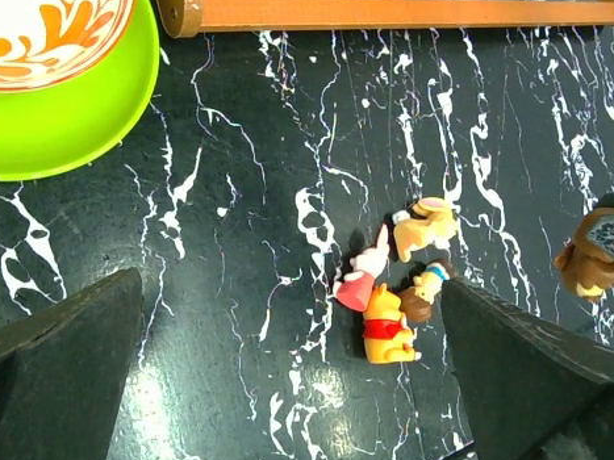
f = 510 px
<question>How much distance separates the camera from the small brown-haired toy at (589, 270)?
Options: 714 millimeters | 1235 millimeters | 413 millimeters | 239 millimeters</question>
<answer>239 millimeters</answer>
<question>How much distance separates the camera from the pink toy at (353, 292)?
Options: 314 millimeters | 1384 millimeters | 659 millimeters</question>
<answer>314 millimeters</answer>
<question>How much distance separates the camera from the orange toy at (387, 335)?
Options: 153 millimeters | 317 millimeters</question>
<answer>317 millimeters</answer>
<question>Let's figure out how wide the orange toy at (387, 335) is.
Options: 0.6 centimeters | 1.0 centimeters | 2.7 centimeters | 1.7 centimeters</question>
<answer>2.7 centimeters</answer>
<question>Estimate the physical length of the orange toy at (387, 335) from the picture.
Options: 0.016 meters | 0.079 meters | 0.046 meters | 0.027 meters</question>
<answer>0.046 meters</answer>
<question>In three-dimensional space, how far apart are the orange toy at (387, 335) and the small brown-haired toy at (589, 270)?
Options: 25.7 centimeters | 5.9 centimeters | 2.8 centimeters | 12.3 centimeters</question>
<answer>12.3 centimeters</answer>
